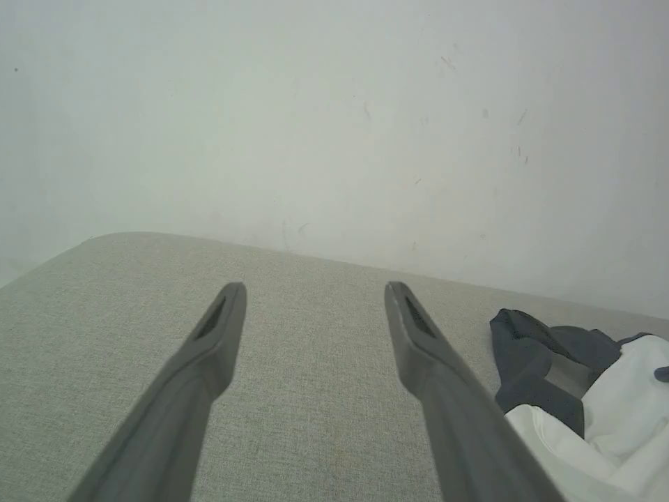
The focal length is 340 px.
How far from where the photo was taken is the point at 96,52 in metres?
0.559

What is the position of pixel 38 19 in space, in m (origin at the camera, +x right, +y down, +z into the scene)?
(-0.508, -0.397, 0.539)

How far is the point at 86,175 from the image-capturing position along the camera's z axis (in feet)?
2.153

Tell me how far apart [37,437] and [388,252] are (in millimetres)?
579

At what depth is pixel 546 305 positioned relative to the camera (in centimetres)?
50.0

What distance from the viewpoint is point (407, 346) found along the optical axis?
0.082 m

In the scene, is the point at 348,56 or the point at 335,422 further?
the point at 348,56

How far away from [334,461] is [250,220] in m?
0.519

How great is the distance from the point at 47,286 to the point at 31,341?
0.107 m

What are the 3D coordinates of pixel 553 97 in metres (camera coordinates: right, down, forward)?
(0.362, -0.253, 0.557)

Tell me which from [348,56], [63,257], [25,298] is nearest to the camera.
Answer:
[25,298]

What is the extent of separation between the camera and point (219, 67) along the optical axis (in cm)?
56.4

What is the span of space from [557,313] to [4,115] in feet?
3.317

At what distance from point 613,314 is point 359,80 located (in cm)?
54.2

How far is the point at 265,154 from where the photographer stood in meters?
0.623

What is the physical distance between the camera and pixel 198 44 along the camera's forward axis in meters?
0.549

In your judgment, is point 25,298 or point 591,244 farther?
point 591,244

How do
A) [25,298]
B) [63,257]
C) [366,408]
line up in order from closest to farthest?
[366,408], [25,298], [63,257]

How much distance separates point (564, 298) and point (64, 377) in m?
0.827

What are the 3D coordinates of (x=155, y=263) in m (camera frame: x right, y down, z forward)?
(-0.232, 0.017, 0.437)

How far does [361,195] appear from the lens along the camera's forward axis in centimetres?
64.7

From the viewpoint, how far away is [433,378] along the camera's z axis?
74mm
